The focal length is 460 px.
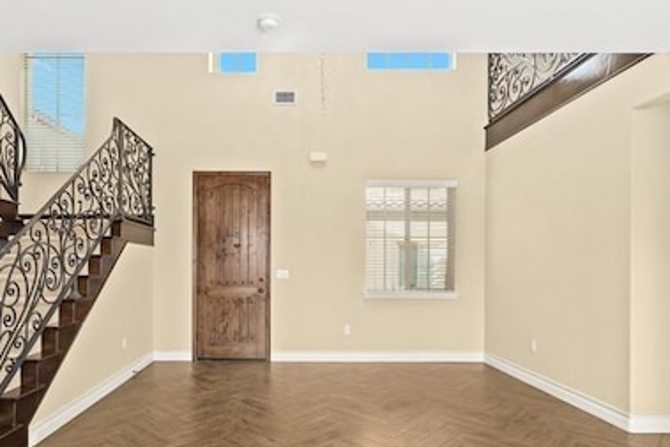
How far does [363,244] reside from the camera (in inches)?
256

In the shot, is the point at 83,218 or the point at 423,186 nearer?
the point at 83,218

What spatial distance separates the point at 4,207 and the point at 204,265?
2525 millimetres

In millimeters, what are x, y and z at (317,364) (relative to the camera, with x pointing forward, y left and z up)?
(5992, 263, -1902)

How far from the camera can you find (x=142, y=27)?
2.88 metres

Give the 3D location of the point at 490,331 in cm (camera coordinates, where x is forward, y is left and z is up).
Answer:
(632, -203, -147)

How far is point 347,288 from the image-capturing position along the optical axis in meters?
6.42

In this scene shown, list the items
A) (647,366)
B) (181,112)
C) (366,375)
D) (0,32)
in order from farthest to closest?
1. (181,112)
2. (366,375)
3. (647,366)
4. (0,32)

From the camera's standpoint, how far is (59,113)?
629 cm

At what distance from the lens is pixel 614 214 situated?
412 cm

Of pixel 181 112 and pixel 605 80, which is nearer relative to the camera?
pixel 605 80

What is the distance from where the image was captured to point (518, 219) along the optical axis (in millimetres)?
5688

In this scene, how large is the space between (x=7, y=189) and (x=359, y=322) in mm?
4534

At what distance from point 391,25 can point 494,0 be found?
570 millimetres

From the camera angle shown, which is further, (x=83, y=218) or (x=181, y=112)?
(x=181, y=112)

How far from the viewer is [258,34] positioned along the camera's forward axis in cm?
301

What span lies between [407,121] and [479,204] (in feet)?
5.03

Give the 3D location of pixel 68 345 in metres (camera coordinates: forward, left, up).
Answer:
(3.46, 2.19, -1.00)

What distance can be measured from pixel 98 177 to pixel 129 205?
765mm

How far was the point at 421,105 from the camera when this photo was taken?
682cm

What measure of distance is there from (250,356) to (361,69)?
431 cm

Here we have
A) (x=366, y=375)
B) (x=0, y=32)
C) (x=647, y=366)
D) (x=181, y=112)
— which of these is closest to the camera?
(x=0, y=32)

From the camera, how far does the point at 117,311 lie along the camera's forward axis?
4615 millimetres
